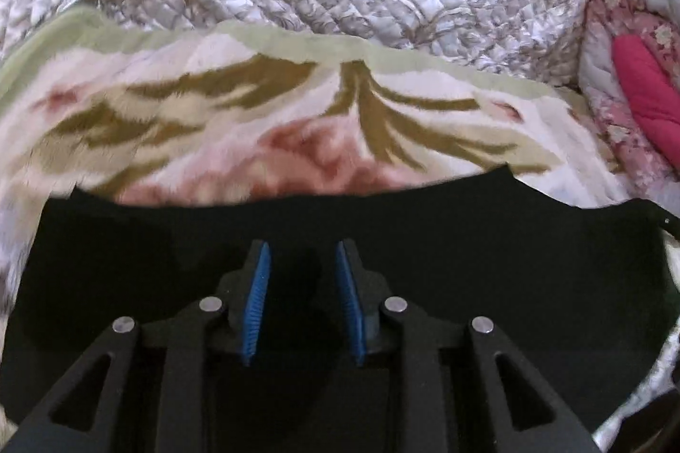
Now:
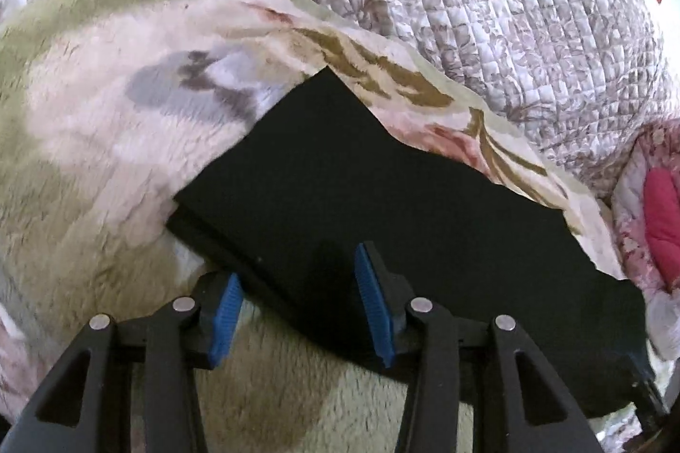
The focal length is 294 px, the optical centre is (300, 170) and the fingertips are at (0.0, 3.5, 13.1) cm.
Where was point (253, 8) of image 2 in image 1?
[39, 107]
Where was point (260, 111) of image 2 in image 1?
[15, 285]
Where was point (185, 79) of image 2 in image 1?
out of view
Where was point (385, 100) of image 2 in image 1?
[193, 135]
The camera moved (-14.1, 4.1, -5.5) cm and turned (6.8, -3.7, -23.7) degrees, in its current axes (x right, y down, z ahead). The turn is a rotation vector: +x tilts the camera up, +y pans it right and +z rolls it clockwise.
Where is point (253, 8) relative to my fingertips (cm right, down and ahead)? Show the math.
Same point in image 1: (39, 107)
Lens distortion: too large to triangulate
Depth ~ 26.5 cm
Right of the camera ~ -4.9 cm
Down from the camera ~ -16.6 cm
From the fingertips = (right, down, depth) - fingertips = (-4.9, -16.6, 26.5) - (0.0, 3.5, 13.1) = (-4.9, -20.1, 13.4) cm
If I closed now, would that point be between the fingertips? no
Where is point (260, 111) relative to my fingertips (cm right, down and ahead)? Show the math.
Same point in image 1: (15, 285)
Lens distortion: too large to triangulate
Depth ~ 14.9 cm
Right of the camera = (x - centre x) * depth / focal length = (260 - 300) * 14.9 / 294 = -2.0 cm
Down from the camera = (y - centre y) * depth / focal length = (111 - 170) * 14.9 / 294 = -3.0 cm
From the fingertips = (right, down, depth) - fingertips = (-2.0, -3.0, 14.9) - (0.0, 3.5, 13.1) = (-2.0, -6.5, 1.8) cm
If I closed now, would that point be between the fingertips? no
